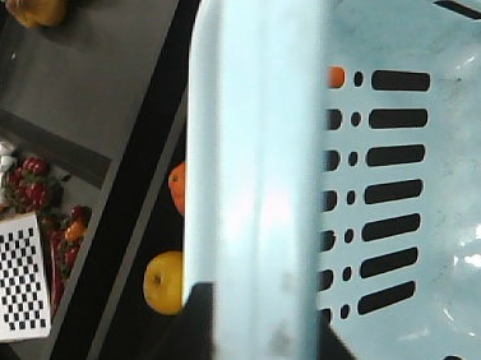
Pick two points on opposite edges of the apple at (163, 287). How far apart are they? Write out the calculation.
True span ≈ 7.5 cm
Opposite edges: (163, 253), (163, 313)
Span in pixels = 313 − 253 = 60 px
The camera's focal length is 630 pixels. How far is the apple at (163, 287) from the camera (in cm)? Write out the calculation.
Distance from the camera = focal length × true span / span in pixels = 630 × 7.5 / 60 = 78.8 cm
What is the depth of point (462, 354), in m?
0.291
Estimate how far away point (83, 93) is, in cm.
113.9
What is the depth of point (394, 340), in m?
0.291
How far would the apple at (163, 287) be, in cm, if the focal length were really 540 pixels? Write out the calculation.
Distance from the camera = focal length × true span / span in pixels = 540 × 7.5 / 60 = 67.5 cm
